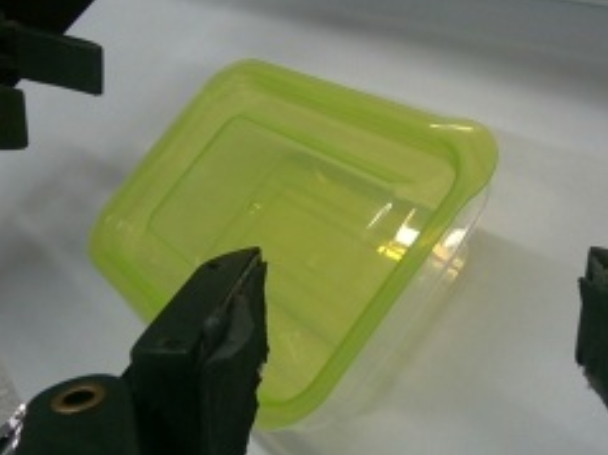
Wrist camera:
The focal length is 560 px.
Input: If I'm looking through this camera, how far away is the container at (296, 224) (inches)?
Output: 9.8 in
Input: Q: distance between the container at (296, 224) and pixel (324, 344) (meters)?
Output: 0.060 m
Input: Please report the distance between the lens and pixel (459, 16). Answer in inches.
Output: 10.6 in
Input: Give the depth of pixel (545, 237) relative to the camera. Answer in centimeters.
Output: 18.8 cm
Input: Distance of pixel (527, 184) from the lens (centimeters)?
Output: 20.3 cm
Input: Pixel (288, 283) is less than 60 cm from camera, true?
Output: yes
